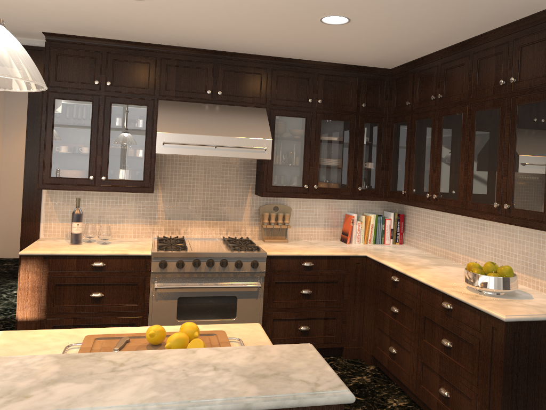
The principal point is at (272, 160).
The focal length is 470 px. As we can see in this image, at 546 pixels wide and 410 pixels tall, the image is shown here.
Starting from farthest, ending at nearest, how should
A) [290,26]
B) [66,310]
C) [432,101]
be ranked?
1. [432,101]
2. [66,310]
3. [290,26]

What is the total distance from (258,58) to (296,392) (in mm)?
3379

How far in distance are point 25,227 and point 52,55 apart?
1471 millimetres

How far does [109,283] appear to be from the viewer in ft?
11.8

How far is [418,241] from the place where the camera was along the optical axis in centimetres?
442

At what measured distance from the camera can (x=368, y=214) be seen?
15.2 feet

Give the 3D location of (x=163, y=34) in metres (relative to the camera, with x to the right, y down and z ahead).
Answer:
(-0.84, -0.97, 3.63)

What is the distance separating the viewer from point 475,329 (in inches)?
106

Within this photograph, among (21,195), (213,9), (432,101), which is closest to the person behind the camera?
(213,9)

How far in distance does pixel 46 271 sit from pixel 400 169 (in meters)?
3.01

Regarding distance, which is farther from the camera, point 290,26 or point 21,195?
point 21,195

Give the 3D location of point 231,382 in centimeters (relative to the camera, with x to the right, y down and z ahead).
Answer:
(-10, 55, 116)

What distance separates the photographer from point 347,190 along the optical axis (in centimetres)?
438

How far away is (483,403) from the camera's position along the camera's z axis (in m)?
2.58

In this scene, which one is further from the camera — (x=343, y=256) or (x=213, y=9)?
(x=343, y=256)

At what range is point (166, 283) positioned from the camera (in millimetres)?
3678

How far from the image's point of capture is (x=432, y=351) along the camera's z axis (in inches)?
121

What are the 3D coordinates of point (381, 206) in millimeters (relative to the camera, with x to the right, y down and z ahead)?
(1103, 471, 4786)

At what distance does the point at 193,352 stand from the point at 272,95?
10.1ft

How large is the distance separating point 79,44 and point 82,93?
0.40m

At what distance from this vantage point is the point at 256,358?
1.31m

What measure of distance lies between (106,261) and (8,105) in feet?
15.7
